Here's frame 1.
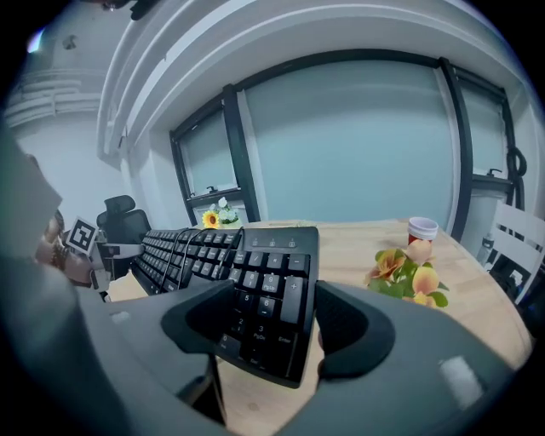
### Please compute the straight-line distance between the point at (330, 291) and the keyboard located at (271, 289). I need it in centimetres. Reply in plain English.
distance from the point at (330, 291) to the keyboard located at (271, 289) is roughly 4.9 centimeters

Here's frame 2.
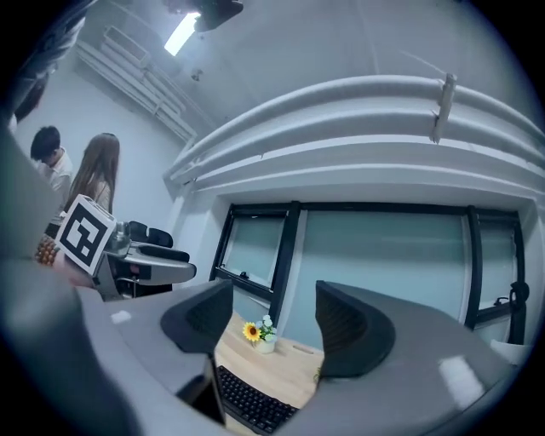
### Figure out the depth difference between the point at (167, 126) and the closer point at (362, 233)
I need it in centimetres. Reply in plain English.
Along the optical axis, the point at (167, 126) lies beyond the point at (362, 233) by 65.2 centimeters.

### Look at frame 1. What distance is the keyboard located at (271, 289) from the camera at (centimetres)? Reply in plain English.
The keyboard located at (271, 289) lies at roughly 10.2 centimeters from the camera.

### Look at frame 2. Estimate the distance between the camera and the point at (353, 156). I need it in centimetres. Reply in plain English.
The distance between the lens and the point at (353, 156) is 75.3 centimeters.

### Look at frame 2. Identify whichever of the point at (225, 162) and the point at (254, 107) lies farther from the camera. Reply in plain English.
Looking at the point at (225, 162) and the point at (254, 107), the one further back is the point at (254, 107).

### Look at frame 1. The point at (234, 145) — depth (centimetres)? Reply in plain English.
Relative to the camera, the point at (234, 145) sits at a depth of 86.8 centimeters.

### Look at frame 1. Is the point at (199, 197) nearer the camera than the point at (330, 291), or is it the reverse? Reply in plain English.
Comparing how far the point at (199, 197) and the point at (330, 291) are from the camera, the nearer is the point at (330, 291).

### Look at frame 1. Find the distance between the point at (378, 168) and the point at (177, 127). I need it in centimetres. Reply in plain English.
In the real scene, the point at (378, 168) and the point at (177, 127) are separated by 186.7 centimeters, point to point.

